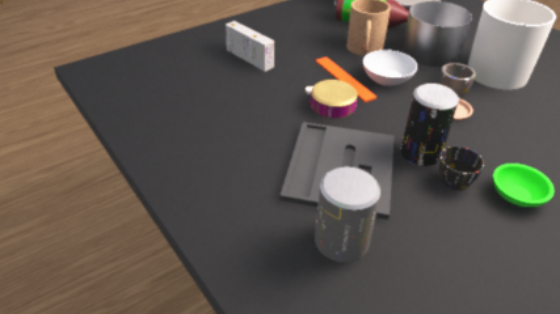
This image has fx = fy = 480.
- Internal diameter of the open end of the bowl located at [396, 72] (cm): 10.3 cm
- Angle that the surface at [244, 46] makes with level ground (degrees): 90°
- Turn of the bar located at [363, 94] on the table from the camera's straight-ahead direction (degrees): 31°
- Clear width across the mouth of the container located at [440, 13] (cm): 12.4 cm
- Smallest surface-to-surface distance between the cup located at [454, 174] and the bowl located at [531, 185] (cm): 2.1 cm
